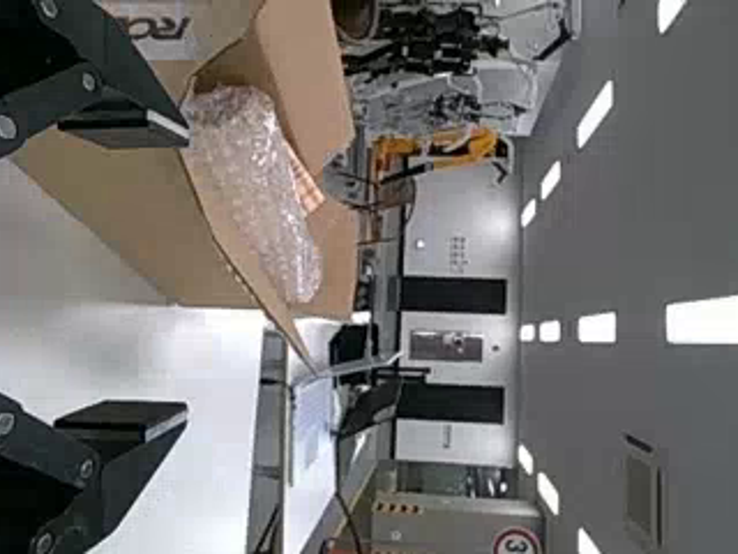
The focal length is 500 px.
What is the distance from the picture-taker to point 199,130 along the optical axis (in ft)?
1.082

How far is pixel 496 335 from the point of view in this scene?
9.119 m

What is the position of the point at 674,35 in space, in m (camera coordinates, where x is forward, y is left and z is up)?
(3.656, -2.368, 1.872)

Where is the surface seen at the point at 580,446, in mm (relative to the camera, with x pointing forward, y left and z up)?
(5674, -2481, -1995)

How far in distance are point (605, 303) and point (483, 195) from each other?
4.402 meters

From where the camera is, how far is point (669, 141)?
366.1 centimetres

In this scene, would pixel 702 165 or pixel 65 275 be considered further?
pixel 702 165

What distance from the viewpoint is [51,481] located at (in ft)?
0.459

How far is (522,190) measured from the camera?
9270 mm

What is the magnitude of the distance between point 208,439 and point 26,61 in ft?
1.638

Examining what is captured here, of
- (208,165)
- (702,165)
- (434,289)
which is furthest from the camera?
(434,289)

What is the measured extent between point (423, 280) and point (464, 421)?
2653 millimetres

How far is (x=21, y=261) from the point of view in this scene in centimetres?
33.5

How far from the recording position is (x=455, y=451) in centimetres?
886.9

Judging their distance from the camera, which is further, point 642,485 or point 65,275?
point 642,485

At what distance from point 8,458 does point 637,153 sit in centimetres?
501.3

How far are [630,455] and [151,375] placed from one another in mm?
4611

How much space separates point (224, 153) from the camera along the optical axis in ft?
1.097

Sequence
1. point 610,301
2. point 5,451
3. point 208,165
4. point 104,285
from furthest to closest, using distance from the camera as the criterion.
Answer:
point 610,301 > point 104,285 > point 208,165 > point 5,451

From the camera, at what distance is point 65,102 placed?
0.482ft

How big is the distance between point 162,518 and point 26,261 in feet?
0.953

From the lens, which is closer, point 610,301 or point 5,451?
point 5,451

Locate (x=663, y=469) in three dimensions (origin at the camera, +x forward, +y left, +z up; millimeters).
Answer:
(3549, -2196, -1442)
